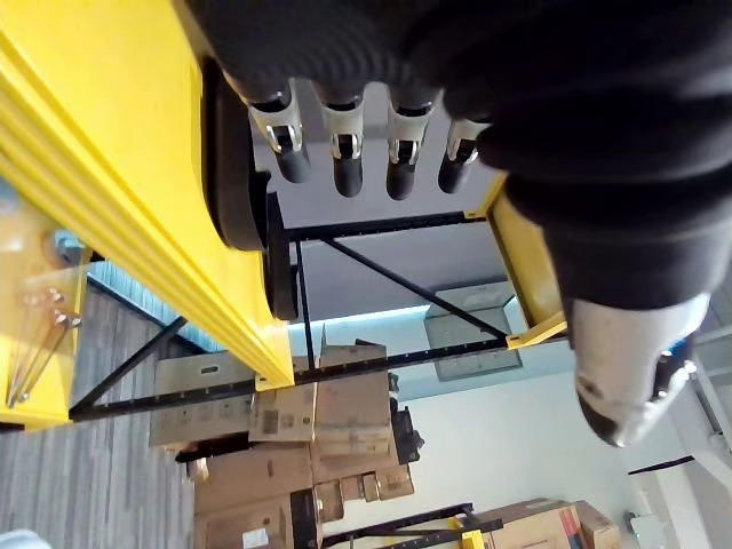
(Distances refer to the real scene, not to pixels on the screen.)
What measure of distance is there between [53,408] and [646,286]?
2.914 ft

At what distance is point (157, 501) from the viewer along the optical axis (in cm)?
111.0

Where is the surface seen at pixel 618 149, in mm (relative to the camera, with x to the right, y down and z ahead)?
(47, -27, 67)

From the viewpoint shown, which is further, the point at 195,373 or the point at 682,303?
the point at 195,373

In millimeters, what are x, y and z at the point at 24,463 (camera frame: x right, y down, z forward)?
(-701, 349, 715)

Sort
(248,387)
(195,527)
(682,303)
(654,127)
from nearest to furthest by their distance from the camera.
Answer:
(654,127)
(682,303)
(248,387)
(195,527)

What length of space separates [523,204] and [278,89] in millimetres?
73

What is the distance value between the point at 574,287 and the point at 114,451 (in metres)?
1.219

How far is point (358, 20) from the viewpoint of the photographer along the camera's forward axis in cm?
6.8

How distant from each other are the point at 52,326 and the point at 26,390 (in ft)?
0.407

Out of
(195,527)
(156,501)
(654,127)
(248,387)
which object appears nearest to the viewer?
(654,127)

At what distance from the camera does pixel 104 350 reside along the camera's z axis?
3.235 ft

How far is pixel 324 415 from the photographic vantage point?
126.8 centimetres

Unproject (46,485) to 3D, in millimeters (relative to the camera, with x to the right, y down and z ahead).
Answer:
(-694, 415, 755)

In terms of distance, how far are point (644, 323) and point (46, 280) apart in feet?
2.892

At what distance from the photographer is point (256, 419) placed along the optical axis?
1.186m

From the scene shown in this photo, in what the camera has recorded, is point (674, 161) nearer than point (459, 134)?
Yes

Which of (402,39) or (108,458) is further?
(108,458)

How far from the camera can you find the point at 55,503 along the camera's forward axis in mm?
767

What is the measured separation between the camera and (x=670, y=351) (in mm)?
120

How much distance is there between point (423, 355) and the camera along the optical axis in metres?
0.851

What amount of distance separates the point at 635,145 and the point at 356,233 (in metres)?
0.930

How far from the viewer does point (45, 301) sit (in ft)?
2.154
